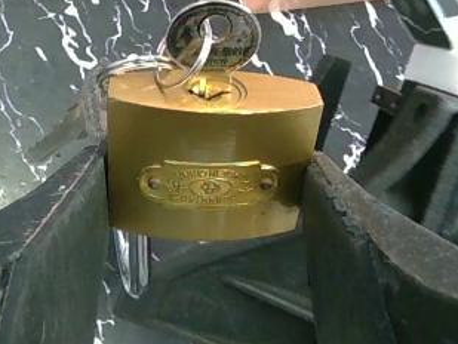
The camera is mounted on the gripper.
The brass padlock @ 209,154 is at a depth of thirteen centimetres.
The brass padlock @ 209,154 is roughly five centimetres across.
